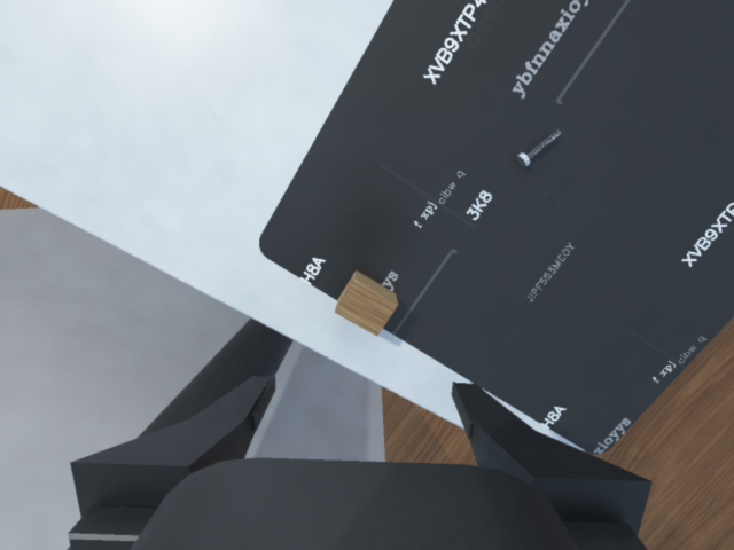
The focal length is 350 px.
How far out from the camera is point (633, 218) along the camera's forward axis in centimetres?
25.6

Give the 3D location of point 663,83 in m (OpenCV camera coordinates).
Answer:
(0.197, -0.127, 0.235)

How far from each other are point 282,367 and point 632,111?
0.730 metres

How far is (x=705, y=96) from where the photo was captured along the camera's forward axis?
9.33 inches

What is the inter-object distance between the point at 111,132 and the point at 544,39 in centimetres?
29.8

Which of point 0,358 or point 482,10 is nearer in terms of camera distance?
point 482,10

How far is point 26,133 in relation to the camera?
248 mm

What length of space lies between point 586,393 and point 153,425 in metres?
0.388

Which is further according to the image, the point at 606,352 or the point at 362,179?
the point at 606,352

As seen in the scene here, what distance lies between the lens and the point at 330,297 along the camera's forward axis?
27.3 cm

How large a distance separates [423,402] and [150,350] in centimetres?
54.0

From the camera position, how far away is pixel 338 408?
760 mm

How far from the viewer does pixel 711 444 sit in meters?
1.272

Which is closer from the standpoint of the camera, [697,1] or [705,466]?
[697,1]

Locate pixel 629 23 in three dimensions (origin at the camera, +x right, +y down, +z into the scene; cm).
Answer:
(16.8, -16.2, 22.8)

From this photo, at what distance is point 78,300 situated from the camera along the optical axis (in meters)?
0.638

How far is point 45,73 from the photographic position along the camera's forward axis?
23.9 cm
